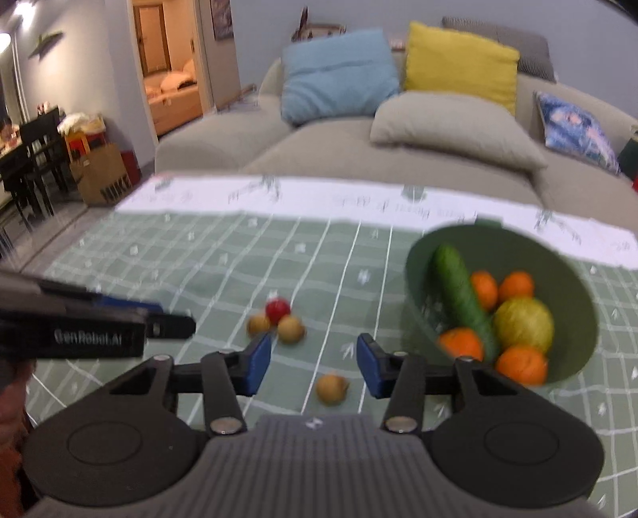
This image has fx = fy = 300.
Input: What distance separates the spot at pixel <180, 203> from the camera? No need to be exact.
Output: 0.55 metres
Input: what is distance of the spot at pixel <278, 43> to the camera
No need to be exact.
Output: 1.16 metres
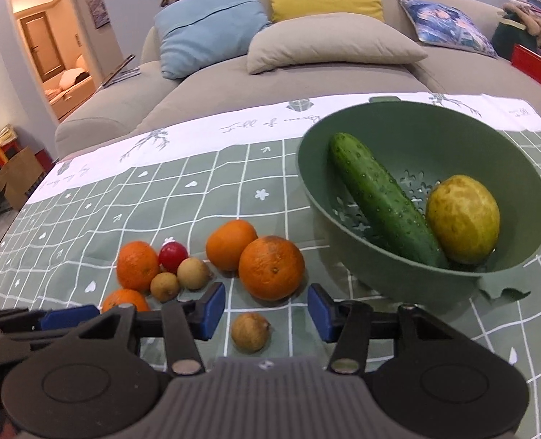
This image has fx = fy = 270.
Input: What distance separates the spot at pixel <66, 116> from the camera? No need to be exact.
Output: 2.35 metres
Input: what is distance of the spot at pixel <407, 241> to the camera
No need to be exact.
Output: 0.17 metres
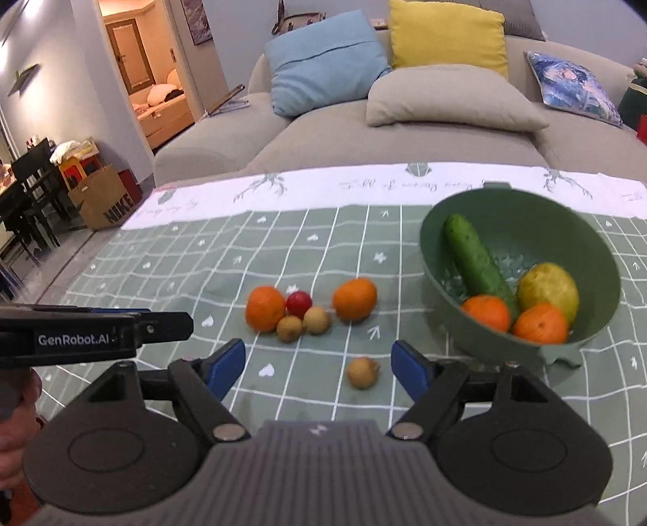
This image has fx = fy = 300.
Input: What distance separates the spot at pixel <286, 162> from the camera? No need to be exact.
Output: 0.65 metres
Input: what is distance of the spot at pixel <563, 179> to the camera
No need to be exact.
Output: 0.40 metres
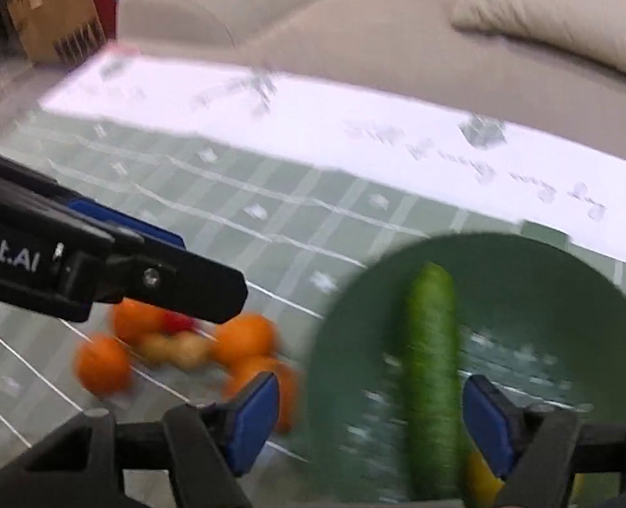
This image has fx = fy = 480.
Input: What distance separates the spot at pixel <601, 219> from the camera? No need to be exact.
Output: 0.37 metres
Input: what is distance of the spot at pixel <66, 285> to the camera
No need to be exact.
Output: 0.09 metres
